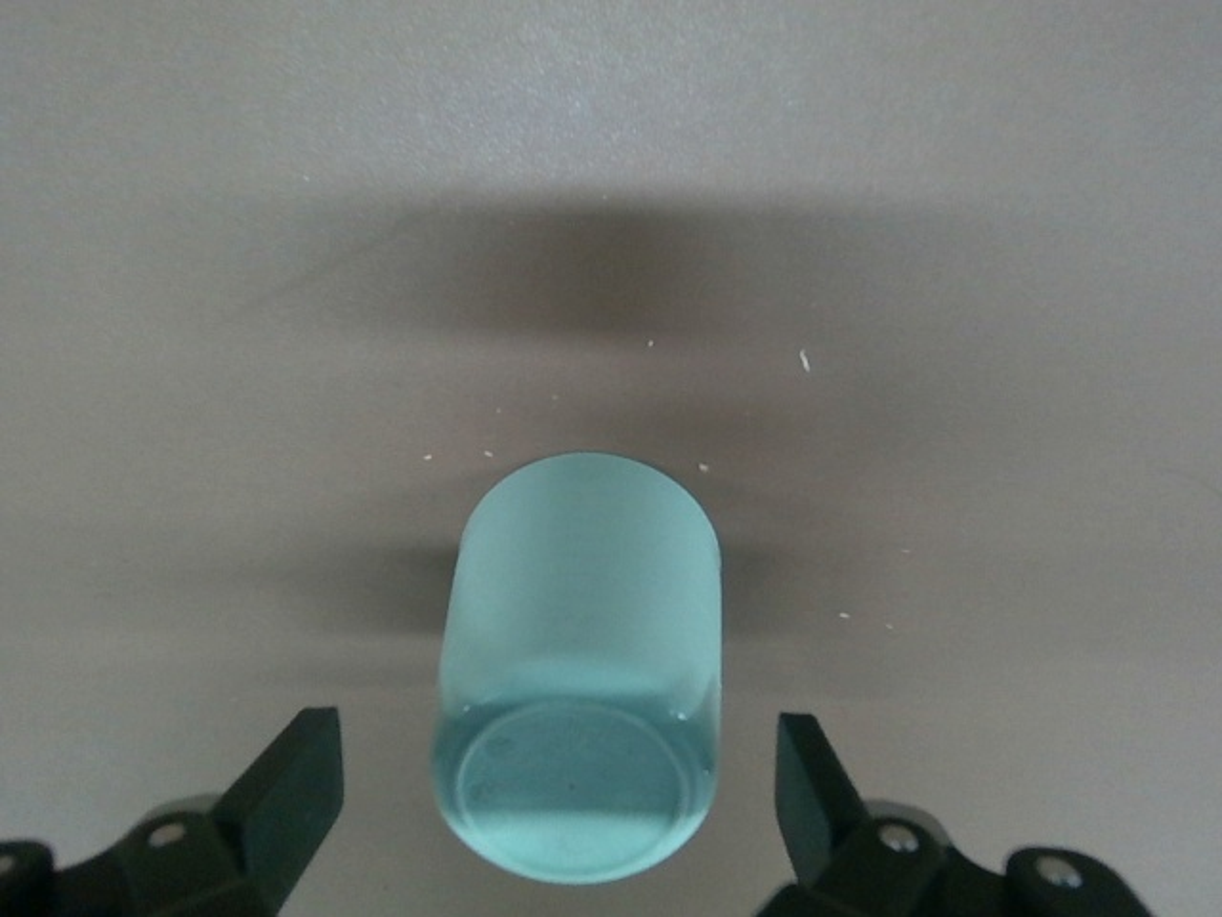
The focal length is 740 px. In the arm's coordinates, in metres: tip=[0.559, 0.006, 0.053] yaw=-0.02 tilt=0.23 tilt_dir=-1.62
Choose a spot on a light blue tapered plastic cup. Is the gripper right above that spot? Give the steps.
Light blue tapered plastic cup: at (575, 746)
Where the gripper would land: (567, 730)
Offset right in the picture ≈ 0.004 m
Offset up in the picture ≈ 0.016 m, after correcting for the viewing angle (in raw pixels, the point is below the landing spot)
Picture right, in the arm's axes = (cos(yaw), sin(yaw)) = (cos(-0.02), sin(-0.02)) = (1.000, -0.020)
Picture up, in the arm's axes = (-sin(yaw), cos(yaw)) = (0.020, 1.000)
Move = offset right × picture right + offset up × picture up = 0.004 × (1.000, -0.020) + 0.016 × (0.020, 1.000) = (0.004, 0.016) m
Goal = tip + move = (0.559, 0.006) + (0.004, 0.016) = (0.563, 0.022) m
Length of the move = √(0.004² + 0.016²) = 0.016 m
Lined up (within 0.02 m)? 0.016 < 0.02, so yes
